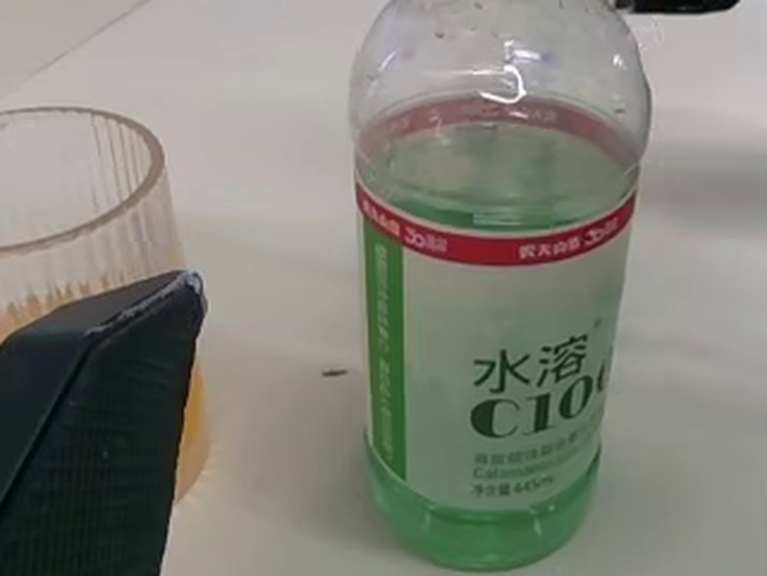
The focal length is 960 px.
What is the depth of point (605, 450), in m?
0.269
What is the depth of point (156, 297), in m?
0.089
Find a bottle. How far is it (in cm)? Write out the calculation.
Position in the image: (500, 108)
Edge pixels: (352, 120), (648, 120)
Span in pixels = 648 - 352 = 296 px
Physical span ~ 5.8 cm
Distance = focal length * physical span / span in pixels = 960 * 5.8 / 296 = 18.8 cm
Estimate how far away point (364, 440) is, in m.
0.271
